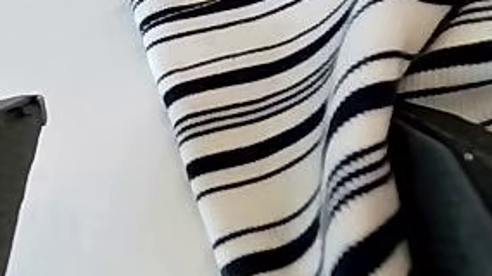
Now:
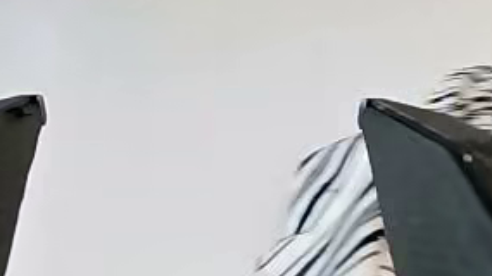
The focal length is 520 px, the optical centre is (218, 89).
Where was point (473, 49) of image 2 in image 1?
out of view
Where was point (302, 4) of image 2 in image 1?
out of view
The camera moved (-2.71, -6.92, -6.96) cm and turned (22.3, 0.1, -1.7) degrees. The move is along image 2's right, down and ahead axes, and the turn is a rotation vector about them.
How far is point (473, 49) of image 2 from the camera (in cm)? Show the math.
Match in image 1: out of view, so can't triangulate
Depth by eye ≈ 27.5 cm
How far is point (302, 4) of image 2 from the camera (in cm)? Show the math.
Match in image 1: out of view, so can't triangulate
Depth by eye ≈ 35.5 cm
